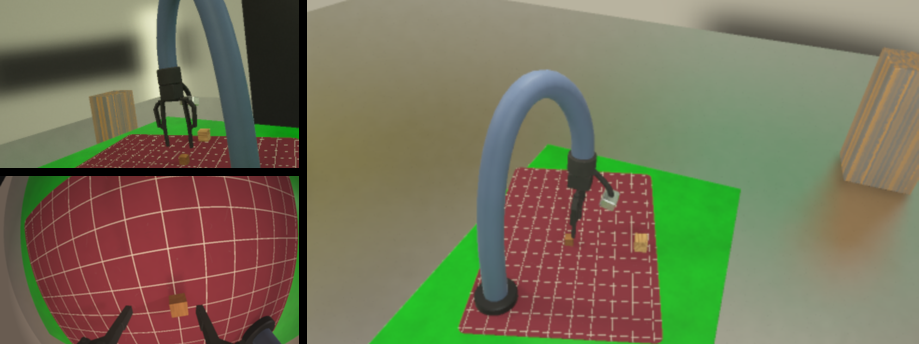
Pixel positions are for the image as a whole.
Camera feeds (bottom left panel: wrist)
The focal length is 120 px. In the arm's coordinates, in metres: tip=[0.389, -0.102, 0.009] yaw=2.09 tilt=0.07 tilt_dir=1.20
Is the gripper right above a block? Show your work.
Block: at (178, 305)
Going straight down, the gripper lands at: (163, 292)
Gap right in the image: about 0.017 m
Gap up in the image: about -0.007 m
Image right, in the arm's axes = (cos(yaw), sin(yaw)) = (cos(2.09), sin(2.09)) = (-0.496, 0.868)
Image up, in the arm's axes = (-sin(yaw), cos(yaw)) = (-0.868, -0.496)
Move = gap right * image right + gap up * image up = 0.017 * (-0.496, 0.868) + (-0.007) * (-0.868, -0.496) = (-0.002, 0.018) m
New position = tip + move = (0.389, -0.102) + (-0.002, 0.018) = (0.387, -0.084) m
Distance to move = sqrt((-0.002)^2 + 0.018^2) = 0.018 m
Lined up (within 0.02 m)? 0.018 < 0.02, so yes
